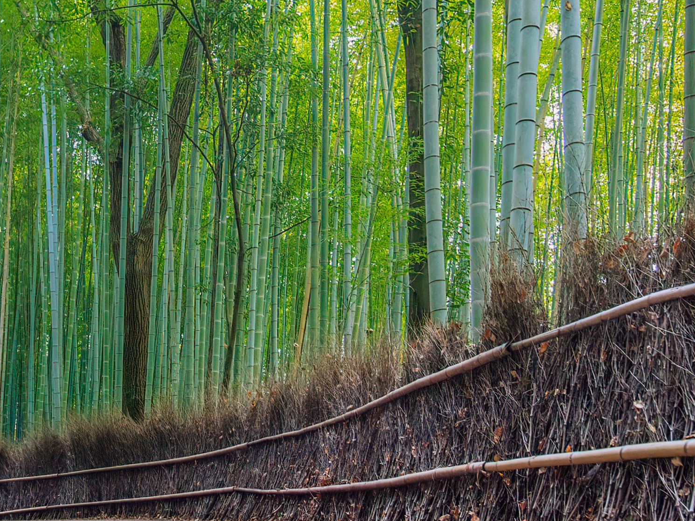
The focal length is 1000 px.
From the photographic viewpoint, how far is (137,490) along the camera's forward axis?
6.74 meters

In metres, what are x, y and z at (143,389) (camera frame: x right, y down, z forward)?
(-1.63, 1.04, 7.92)

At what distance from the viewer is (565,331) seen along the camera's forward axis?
105 inches

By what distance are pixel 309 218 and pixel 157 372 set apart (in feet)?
6.35

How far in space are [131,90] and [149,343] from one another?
6.65ft

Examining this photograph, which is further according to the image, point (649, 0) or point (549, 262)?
point (649, 0)

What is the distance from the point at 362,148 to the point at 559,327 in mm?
6725

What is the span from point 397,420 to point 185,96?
500 cm

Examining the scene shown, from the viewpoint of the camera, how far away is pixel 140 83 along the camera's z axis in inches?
293

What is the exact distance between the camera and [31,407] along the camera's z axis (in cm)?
955

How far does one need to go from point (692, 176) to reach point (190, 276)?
5.67 metres

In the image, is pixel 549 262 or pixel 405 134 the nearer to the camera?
pixel 549 262

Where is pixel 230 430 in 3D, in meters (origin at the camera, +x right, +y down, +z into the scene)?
(-0.67, 0.97, 5.71)

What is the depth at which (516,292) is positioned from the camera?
9.62 ft

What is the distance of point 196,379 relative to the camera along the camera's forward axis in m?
8.07

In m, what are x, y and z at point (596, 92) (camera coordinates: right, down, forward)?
(1.87, -1.31, 8.35)

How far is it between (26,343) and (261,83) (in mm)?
5100

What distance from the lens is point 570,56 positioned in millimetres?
3325

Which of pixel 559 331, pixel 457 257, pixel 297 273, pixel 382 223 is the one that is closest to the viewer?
pixel 559 331

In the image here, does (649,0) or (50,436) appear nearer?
(50,436)

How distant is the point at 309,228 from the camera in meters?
7.44

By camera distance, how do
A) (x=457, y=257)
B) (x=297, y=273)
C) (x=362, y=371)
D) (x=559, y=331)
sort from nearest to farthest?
(x=559, y=331), (x=362, y=371), (x=457, y=257), (x=297, y=273)

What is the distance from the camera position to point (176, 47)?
913 centimetres
